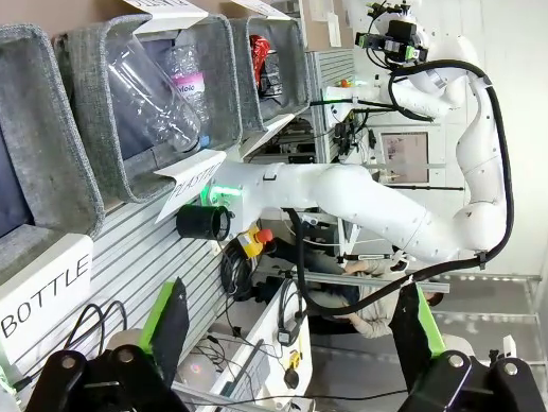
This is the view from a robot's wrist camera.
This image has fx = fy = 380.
> What's the range from the camera to pixel (x=48, y=69), in inches?
12.0
> Calculate the distance from pixel (x=211, y=312) to pixel (x=117, y=276). (in inches)
15.2
> Quick one: depth of pixel (x=117, y=276), in inches?
27.5
> Which sits in front relative to the camera, pixel (x=212, y=295) or pixel (x=166, y=224)?
pixel (x=166, y=224)
